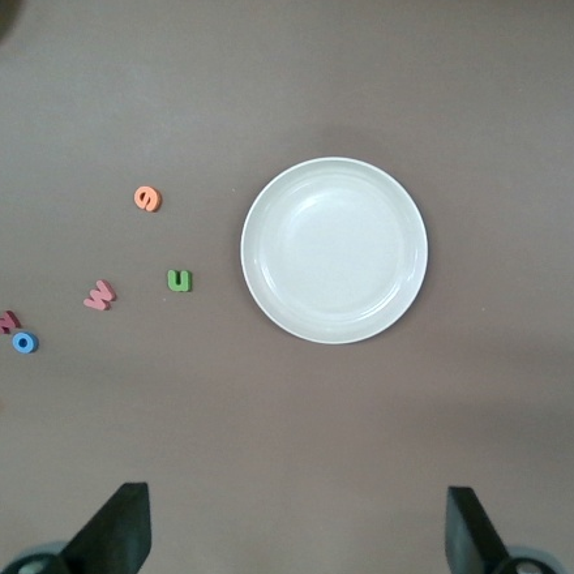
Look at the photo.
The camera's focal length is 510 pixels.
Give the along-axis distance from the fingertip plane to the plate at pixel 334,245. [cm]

About 40.4 cm

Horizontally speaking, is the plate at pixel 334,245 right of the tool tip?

Yes

